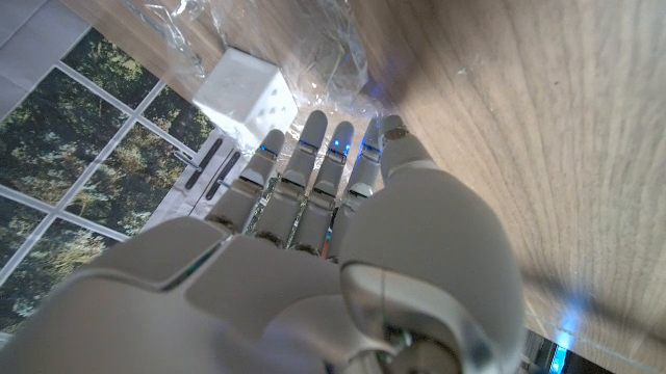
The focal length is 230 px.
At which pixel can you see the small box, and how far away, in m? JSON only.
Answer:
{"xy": [248, 90], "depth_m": 0.180}

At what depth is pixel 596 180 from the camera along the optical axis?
0.378 ft

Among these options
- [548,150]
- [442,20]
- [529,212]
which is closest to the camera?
[442,20]

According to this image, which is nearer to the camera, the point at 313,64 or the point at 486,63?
the point at 486,63

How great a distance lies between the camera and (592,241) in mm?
157

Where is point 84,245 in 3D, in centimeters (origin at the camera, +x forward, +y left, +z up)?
(42.5, 46.3, -8.6)

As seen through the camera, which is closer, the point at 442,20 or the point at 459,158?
the point at 442,20

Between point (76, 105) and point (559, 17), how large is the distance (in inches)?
24.47

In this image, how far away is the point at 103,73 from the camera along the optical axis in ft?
1.359

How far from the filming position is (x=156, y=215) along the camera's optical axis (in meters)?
0.479

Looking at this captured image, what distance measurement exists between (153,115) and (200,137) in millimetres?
86

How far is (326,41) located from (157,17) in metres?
0.207

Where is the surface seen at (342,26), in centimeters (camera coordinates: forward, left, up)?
(11.9, -0.3, 8.0)

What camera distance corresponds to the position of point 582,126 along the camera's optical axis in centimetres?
9.7

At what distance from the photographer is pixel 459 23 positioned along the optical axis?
0.292ft

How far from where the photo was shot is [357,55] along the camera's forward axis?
13.0cm

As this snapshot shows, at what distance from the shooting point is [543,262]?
224 mm

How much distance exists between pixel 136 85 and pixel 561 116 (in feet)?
2.004
